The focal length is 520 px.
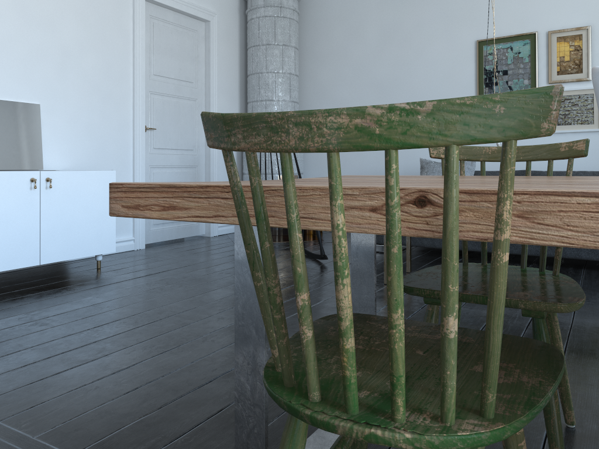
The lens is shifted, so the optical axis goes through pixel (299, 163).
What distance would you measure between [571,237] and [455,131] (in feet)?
0.59

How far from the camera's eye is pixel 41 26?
3.96 m

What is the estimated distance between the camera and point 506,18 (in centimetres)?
507

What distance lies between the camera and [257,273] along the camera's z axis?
0.74 meters

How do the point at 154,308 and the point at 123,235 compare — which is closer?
the point at 154,308

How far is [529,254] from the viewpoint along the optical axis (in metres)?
3.88

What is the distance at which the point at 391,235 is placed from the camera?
571 millimetres

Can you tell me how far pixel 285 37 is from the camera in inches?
230

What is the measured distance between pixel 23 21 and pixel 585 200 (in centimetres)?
419

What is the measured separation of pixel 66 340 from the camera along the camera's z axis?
7.32 feet

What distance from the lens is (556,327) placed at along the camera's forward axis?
1.43 meters

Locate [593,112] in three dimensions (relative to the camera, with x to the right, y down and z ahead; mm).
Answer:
(2668, -459, 4675)

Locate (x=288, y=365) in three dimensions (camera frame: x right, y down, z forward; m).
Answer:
(-0.01, 0.28, 0.70)

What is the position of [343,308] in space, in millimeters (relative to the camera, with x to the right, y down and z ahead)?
(51, 171, 606)

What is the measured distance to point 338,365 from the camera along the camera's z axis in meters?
0.78

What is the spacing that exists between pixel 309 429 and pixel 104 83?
12.3ft

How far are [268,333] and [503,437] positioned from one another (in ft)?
1.08

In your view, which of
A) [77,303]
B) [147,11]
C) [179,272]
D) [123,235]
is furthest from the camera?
[147,11]

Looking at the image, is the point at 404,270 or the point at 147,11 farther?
the point at 147,11

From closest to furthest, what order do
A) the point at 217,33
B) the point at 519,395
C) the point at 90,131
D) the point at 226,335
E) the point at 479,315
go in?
the point at 519,395, the point at 226,335, the point at 479,315, the point at 90,131, the point at 217,33

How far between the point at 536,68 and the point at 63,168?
4.31 meters

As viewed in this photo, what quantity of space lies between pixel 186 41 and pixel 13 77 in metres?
1.97

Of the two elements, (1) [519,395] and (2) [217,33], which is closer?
(1) [519,395]
